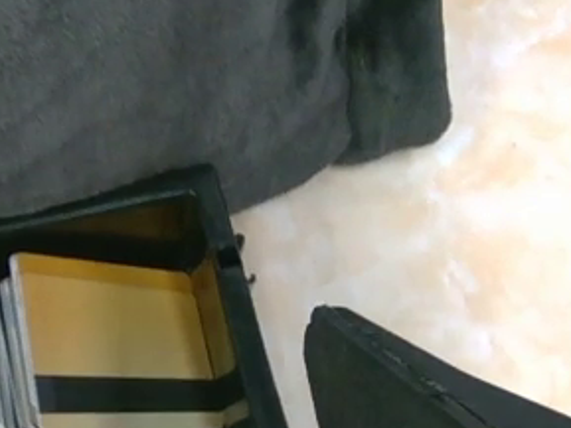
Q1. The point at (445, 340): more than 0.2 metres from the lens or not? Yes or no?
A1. Yes

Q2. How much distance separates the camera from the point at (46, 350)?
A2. About 0.270 metres

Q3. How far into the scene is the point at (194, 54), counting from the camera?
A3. About 0.254 metres

